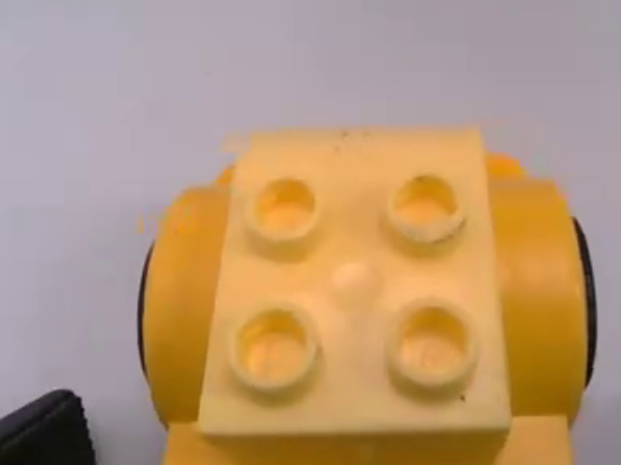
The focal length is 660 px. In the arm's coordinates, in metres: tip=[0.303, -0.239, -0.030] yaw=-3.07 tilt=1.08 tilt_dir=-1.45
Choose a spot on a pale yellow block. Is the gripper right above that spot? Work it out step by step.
Pale yellow block: pixel (356, 423)
Spot straight below the gripper: (403, 423)
Offset right in the image ~ -0.003 m
Offset up in the image ~ -0.008 m
Image right, in the arm's axes = (cos(yaw), sin(yaw)) = (cos(-3.07), sin(-3.07)) = (-0.997, -0.072)
Image up, in the arm's axes = (-sin(yaw), cos(yaw)) = (0.072, -0.997)
Move = offset right * image right + offset up * image up = -0.003 * (-0.997, -0.072) + (-0.008) * (0.072, -0.997) = (0.002, 0.008) m
New position = tip + move = (0.303, -0.239) + (0.002, 0.008) = (0.305, -0.231) m
Length of the move = sqrt(0.002**2 + 0.008**2) = 0.008 m
Lined up (within 0.02 m)? 0.008 < 0.02, so yes
